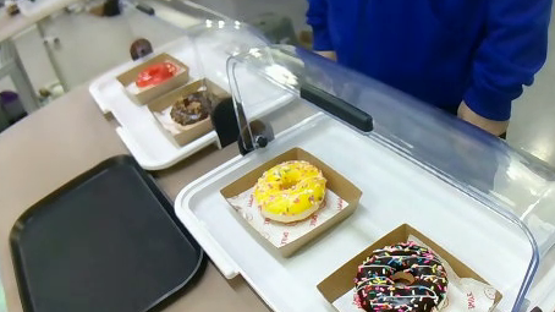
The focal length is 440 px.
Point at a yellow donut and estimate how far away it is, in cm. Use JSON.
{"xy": [290, 191], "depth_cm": 54.4}
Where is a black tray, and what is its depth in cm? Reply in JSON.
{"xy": [103, 252], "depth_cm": 54.8}
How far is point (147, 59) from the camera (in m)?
0.934
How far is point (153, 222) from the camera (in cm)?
58.2
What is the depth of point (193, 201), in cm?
57.9
